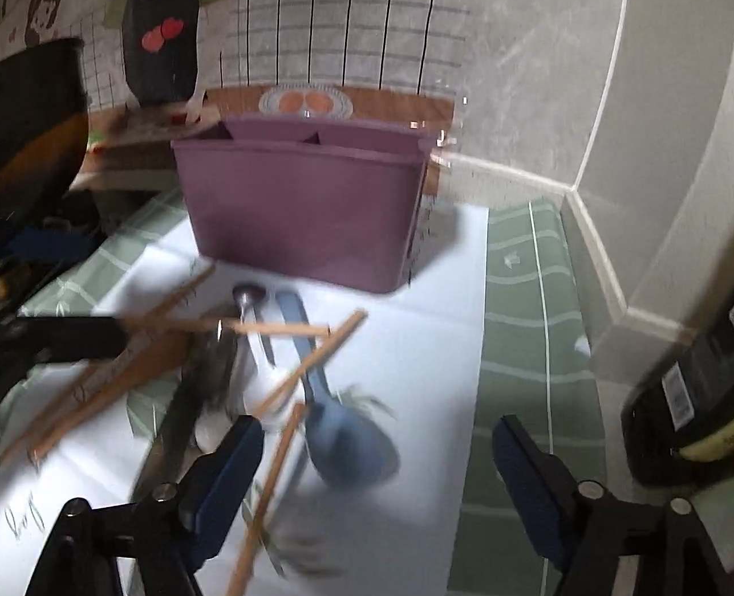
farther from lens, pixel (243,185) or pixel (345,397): pixel (243,185)
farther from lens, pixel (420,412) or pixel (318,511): pixel (420,412)
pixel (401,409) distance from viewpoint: 18.9 cm
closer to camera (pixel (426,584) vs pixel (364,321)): pixel (426,584)
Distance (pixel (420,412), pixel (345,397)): 4.3 cm
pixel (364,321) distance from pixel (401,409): 7.1 cm
